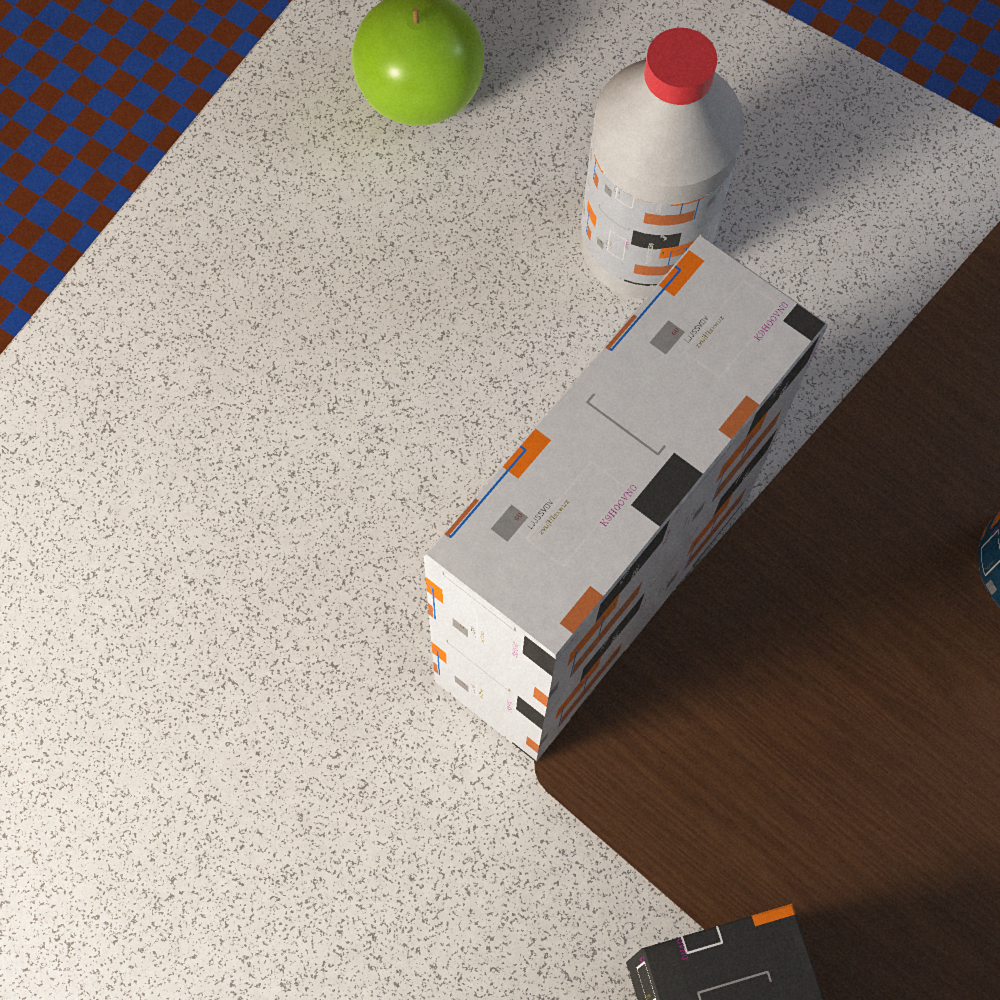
extra camera distance pixel (128, 54) compared to the box seen at (614, 495): 1172 millimetres
lens-to-bottle seen at (658, 162) distance: 745 millimetres
pixel (247, 816) distance from lens: 767 millimetres
farthest of pixel (578, 679) and pixel (61, 413): Pixel (61, 413)
viewer distance to pixel (401, 30): 836 millimetres
